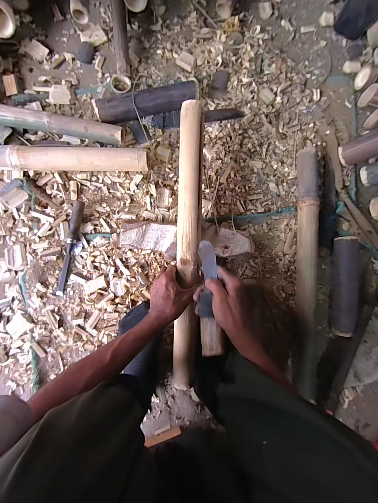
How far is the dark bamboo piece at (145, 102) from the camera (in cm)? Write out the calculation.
Opposite edges: (95, 113), (198, 93)
True span ≈ 27.9 cm
Span in the image = √((198 - 95)² + (113 - 93)²) = 105 px
Focal length ≈ 200 px
Distance from the camera = focal length · true span / span in the image = 200 · 27.9 / 105 = 53.1 cm
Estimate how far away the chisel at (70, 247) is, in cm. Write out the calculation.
Opposite edges: (79, 200), (60, 295)
True span ≈ 24.8 cm
Span in the image = √((79 - 60)² + (295 - 200)²) = 97 px
Distance from the camera = focal length · true span / span in the image = 200 · 24.8 / 97 = 51.1 cm
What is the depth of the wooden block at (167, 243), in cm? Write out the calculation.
Opposite edges: (119, 241), (253, 243)
True span ≈ 34.7 cm
Span in the image = √((253 - 119)² + (243 - 241)²) = 134 px
Distance from the camera = focal length · true span / span in the image = 200 · 34.7 / 134 = 51.8 cm
